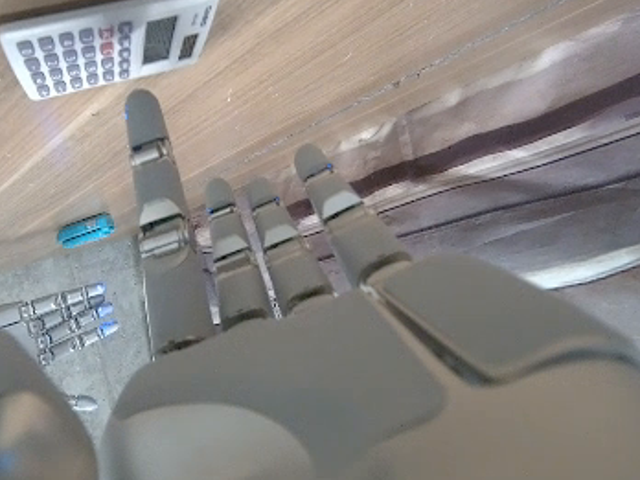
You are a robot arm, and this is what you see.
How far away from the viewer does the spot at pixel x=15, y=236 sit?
0.497 m
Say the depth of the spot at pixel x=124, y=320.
1.104 m
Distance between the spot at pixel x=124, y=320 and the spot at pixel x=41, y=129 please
1.012 m
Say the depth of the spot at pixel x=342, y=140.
0.811 m
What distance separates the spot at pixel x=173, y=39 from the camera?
0.173 m
